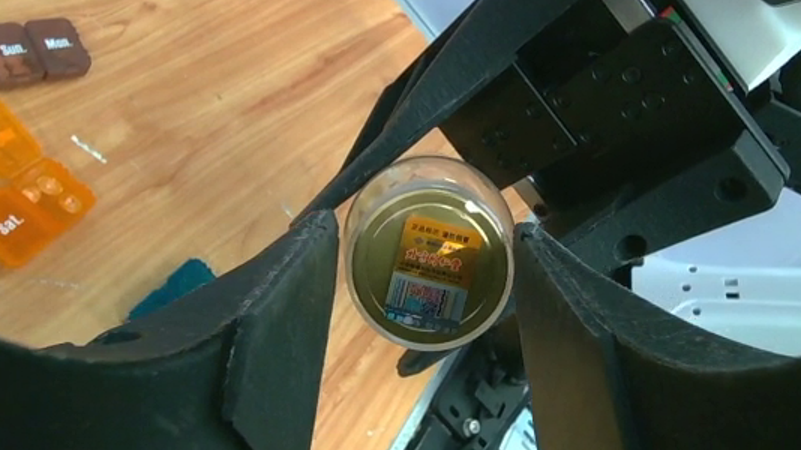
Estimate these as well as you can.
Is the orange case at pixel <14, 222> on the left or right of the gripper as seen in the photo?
Easy: left.
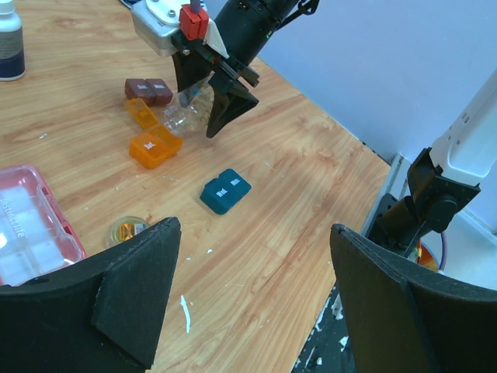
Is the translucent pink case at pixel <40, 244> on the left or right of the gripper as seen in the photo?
Easy: left.
